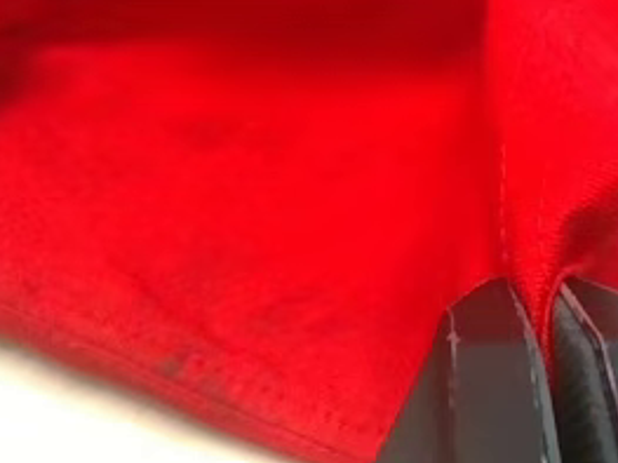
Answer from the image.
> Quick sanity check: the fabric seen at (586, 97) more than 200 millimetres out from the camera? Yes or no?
no
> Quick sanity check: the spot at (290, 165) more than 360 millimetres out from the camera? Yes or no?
no
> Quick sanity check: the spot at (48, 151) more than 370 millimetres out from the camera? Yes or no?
no
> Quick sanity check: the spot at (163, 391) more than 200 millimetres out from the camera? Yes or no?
no
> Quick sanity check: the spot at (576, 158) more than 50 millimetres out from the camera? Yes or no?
yes
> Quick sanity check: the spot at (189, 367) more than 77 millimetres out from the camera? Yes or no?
yes
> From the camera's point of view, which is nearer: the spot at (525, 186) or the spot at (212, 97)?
the spot at (525, 186)
